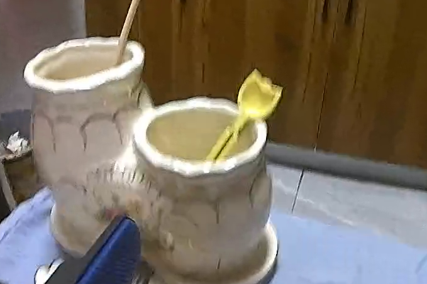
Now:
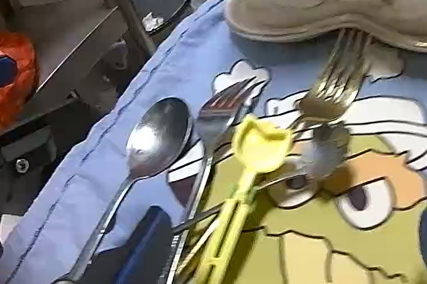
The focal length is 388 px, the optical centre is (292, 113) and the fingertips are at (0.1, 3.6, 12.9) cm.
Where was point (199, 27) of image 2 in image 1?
[32, 218]
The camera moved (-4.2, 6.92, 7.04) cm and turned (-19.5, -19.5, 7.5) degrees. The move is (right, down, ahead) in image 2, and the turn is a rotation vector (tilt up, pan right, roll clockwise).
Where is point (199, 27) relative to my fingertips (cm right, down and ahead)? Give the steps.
Match in image 1: (32, 218)
Lens distortion: too large to triangulate
Estimated depth ≈ 27.9 cm
Right of the camera ≈ -7.0 cm
Down from the camera ≈ -6.4 cm
From the fingertips = (right, down, depth) − fingertips = (-7.0, -6.4, 27.9) − (0.1, 3.6, 12.9) = (-7.1, -10.0, 15.0) cm
Between the fingers? no
